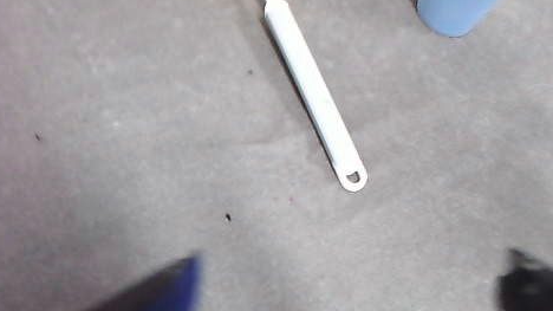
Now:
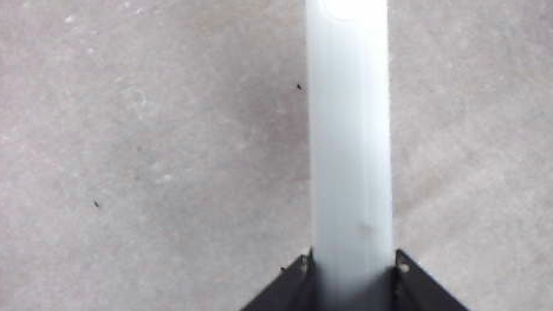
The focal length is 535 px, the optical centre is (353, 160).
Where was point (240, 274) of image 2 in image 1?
[185, 216]
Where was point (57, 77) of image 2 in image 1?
[11, 24]
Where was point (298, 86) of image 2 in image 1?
[250, 72]
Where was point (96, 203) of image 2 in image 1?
[37, 137]
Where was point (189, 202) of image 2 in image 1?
[138, 148]
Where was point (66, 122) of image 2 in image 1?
[15, 63]
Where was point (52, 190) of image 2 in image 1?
out of view
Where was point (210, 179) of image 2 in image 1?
[161, 131]
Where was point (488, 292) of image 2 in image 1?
[409, 251]
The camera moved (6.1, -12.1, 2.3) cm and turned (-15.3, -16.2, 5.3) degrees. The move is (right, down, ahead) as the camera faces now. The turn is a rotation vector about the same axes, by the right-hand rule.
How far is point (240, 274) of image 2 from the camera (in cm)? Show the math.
In image 1: (185, 216)
Lens distortion: small
Without the rotation = (185, 216) rotated by (15.3, 16.2, -5.3) degrees = (341, 80)
Parallax in y = 80 − 274 = -194 px
Pixels from centre = 80 − 160 = -80 px
Depth = (focal length × move down − pixels from centre × move ahead) / parallax = (535 × (-12.1) − (-80) × 2.3) / (-194) = (-6473.5 − (-184)) / (-194) = -6289.5 / (-194) = 32.4 cm
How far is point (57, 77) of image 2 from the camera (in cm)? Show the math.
In image 1: (11, 24)
Lens distortion: small
Without the rotation = (11, 24) rotated by (15.3, 16.2, -5.3) degrees = (158, -87)
Parallax in y = -87 − 77 = -164 px
Pixels from centre = -87 − 160 = -247 px
Depth = (focal length × move down − pixels from centre × move ahead) / parallax = (535 × (-12.1) − (-247) × 2.3) / (-164) = (-6473.5 − (-568.1)) / (-164) = -5905.4 / (-164) = 36.0 cm
